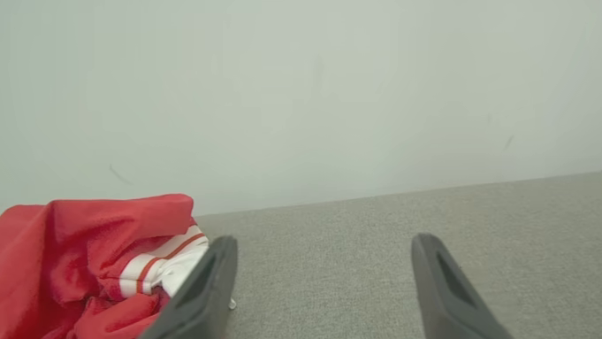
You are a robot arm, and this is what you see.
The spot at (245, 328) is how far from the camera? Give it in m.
~0.291m.

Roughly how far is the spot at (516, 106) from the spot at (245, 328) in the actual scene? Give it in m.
~0.518m.

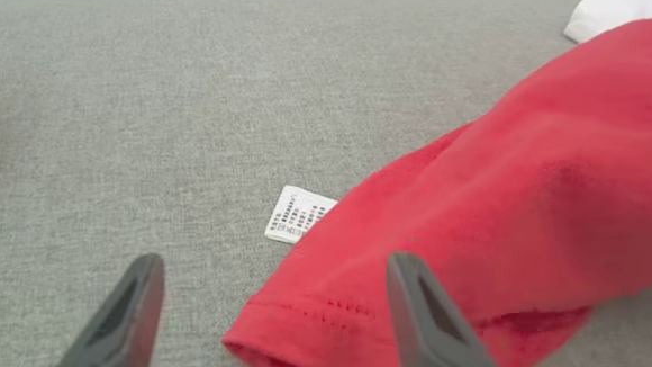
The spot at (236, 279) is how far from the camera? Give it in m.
~0.181m.

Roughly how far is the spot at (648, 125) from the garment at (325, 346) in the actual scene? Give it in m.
~0.125m.

